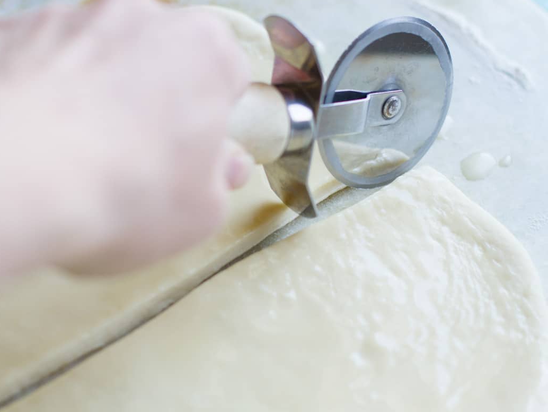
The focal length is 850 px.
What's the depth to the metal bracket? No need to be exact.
31cm
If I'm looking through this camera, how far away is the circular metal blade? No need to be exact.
32cm
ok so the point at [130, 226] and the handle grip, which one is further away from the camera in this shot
the handle grip
